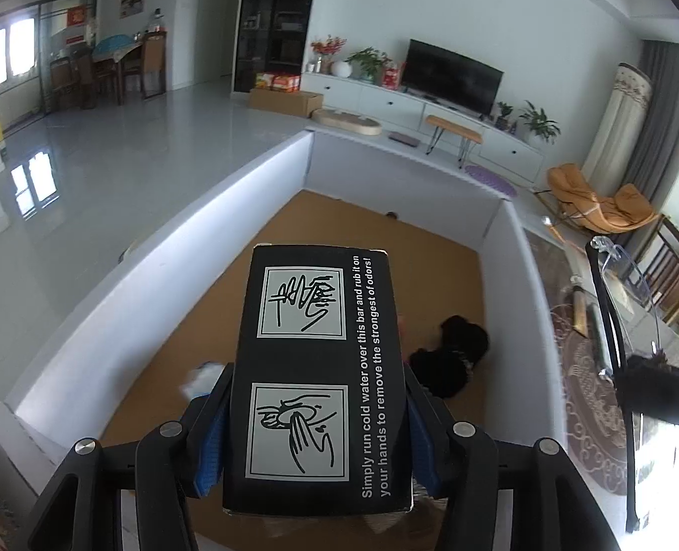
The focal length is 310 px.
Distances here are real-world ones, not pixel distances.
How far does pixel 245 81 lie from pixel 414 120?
1850 mm

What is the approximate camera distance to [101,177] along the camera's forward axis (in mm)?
1512

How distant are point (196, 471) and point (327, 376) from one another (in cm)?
5.1

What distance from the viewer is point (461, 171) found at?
227.2 cm

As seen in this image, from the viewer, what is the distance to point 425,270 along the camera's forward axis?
373 mm

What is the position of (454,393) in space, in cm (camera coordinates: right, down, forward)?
(10.4, 10.3, 24.6)

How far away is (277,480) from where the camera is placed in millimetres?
75

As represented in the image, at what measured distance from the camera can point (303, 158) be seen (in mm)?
401

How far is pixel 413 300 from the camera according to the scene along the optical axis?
33.2cm

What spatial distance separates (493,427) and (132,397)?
299 mm

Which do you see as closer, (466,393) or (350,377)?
(350,377)

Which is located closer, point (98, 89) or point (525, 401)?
point (525, 401)

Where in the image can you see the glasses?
(621,283)

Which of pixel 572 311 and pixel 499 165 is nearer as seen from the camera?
pixel 572 311

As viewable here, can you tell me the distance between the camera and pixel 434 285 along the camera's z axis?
356 mm

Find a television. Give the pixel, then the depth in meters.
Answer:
(454,74), 2.236 meters

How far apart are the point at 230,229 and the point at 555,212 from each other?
8.287 ft

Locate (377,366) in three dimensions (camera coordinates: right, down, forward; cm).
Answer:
(1.3, 3.1, 10.1)

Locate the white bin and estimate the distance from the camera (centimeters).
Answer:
(162, 288), 19.9 centimeters

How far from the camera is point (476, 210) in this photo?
0.399 m
